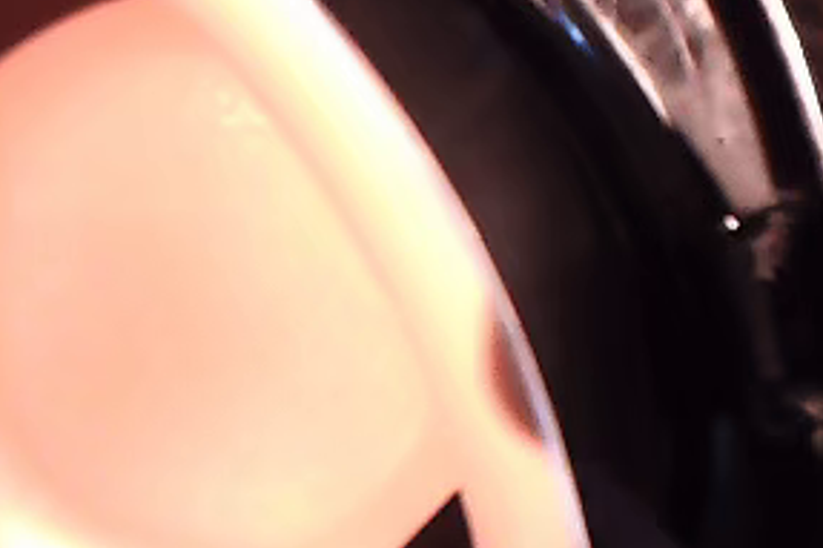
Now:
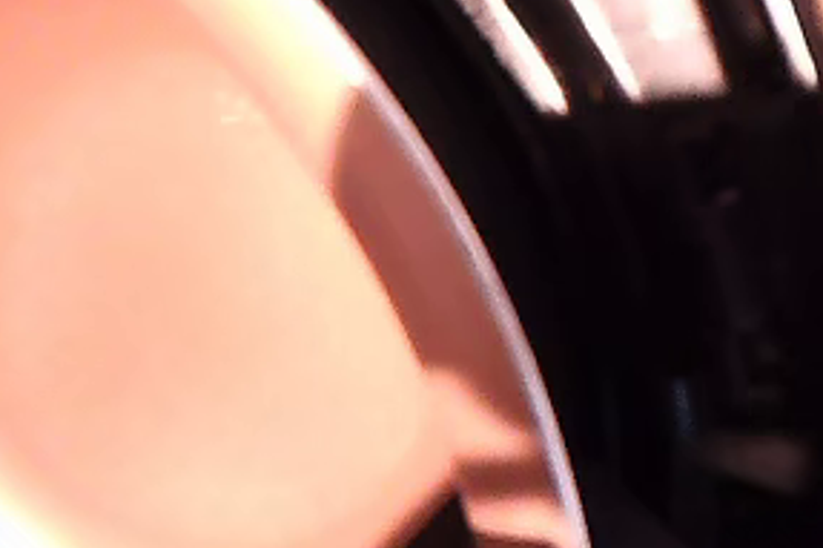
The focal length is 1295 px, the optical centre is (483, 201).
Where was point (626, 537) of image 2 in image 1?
on the gripper
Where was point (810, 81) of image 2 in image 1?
out of view
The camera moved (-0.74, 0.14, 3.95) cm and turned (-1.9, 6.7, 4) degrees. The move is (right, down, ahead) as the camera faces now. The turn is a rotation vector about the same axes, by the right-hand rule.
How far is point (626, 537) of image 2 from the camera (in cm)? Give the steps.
Match in image 1: it moves with the camera, so can't triangulate
Depth ≈ 11.1 cm
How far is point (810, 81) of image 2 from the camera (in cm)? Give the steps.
Match in image 1: out of view, so can't triangulate
Depth ≈ 13.3 cm
